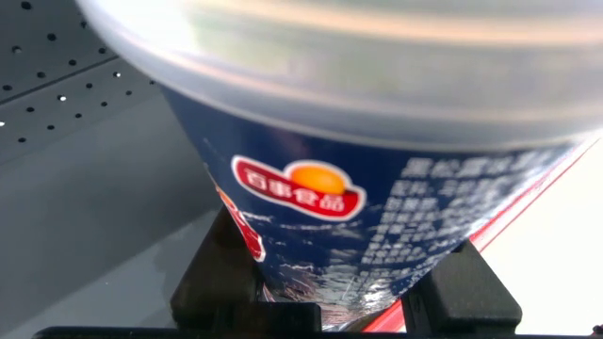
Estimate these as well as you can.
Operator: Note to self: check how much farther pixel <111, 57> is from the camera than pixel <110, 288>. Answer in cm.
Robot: by 4.2 cm
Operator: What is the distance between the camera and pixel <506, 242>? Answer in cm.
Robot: Looks like 28.8 cm.
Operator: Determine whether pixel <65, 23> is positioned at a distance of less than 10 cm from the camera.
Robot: no
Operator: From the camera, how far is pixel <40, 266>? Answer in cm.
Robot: Approximately 21.0 cm.
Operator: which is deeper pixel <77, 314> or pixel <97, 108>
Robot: Pixel <97, 108> is deeper.
